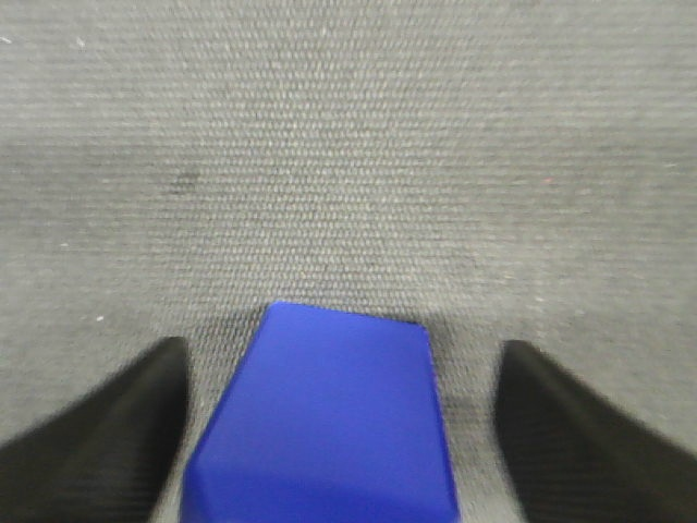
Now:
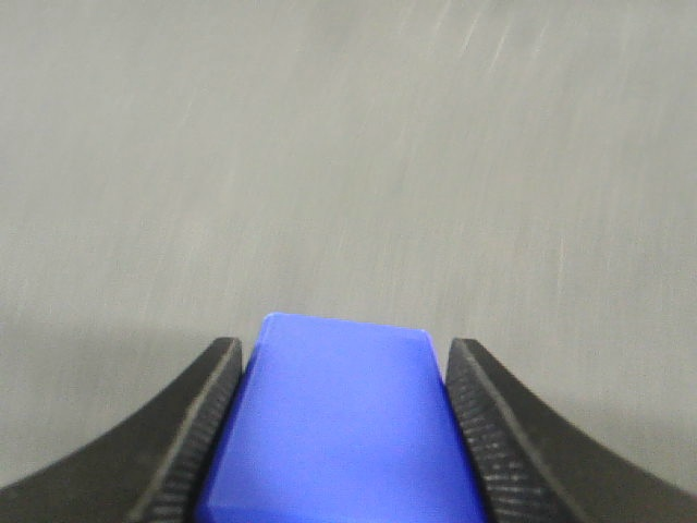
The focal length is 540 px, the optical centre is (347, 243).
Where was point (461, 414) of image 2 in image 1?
on the gripper
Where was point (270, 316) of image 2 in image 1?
moved
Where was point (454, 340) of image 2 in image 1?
moved
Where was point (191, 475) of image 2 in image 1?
on the gripper
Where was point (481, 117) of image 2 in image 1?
[349, 16]
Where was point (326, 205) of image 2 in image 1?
[60, 261]
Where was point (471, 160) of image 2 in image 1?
[340, 127]
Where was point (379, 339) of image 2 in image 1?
moved
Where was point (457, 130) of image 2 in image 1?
[299, 57]
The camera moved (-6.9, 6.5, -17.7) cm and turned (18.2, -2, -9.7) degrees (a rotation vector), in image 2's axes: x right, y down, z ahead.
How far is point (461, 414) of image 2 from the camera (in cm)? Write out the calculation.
Match in image 1: it moves with the camera, so can't triangulate
Depth: about 10.1 cm
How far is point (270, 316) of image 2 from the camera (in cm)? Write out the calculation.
Match in image 1: it moved, so can't triangulate
Depth: about 13.3 cm
